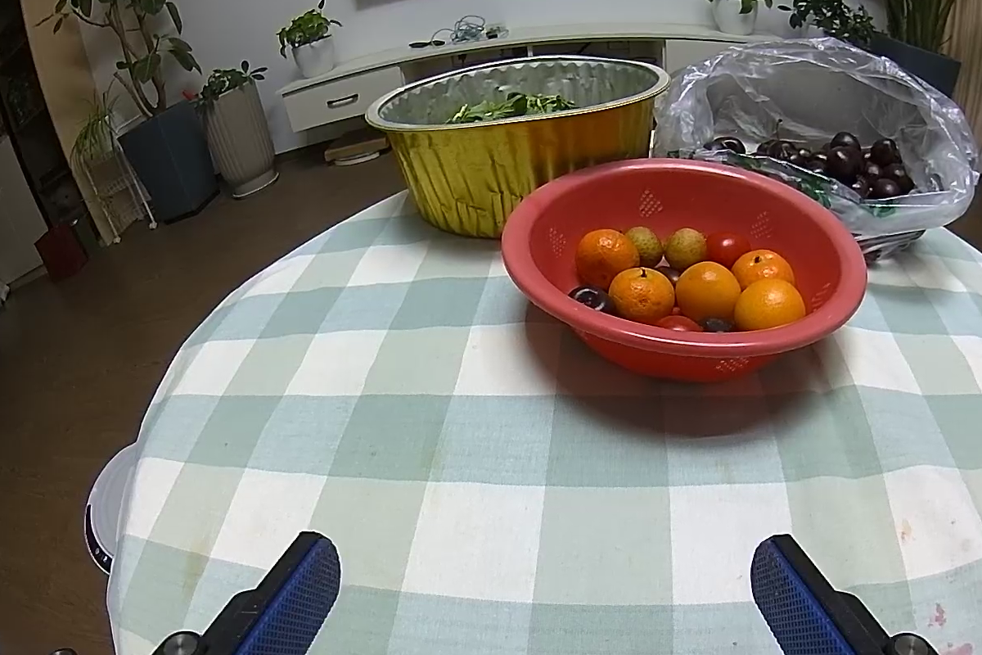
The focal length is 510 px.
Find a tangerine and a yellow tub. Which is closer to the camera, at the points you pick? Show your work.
Tangerine: at (606, 253), depth: about 28.2 cm
Yellow tub: at (466, 175), depth: about 32.4 cm
Compare the depths: 28.2 < 32.4
Closer to the camera: tangerine
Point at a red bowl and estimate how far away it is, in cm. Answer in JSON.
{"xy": [661, 193], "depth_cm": 32.0}
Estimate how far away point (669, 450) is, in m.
0.226
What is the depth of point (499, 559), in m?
0.198
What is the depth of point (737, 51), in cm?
32.5
